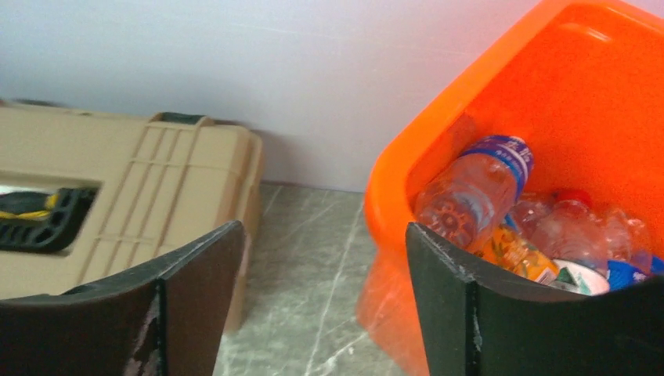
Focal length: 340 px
Is 0.8 meters more than the distance from the fingertips to the red cap at (577, 195)?
Yes.

how far is the bottle at (464, 203) off the gripper centerline, left or right (m)?
0.104 to the right

From the fingertips, how far forward (along the gripper axis) is the bottle at (464, 203) (m)? Leave out the unit.
0.079

